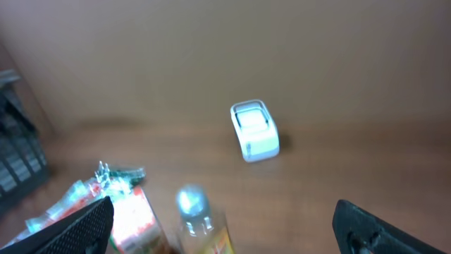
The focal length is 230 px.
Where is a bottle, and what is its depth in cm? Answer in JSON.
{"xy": [202, 233], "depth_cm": 22.9}
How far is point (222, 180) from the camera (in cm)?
49.9
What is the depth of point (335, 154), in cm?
50.7
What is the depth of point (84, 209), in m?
0.080
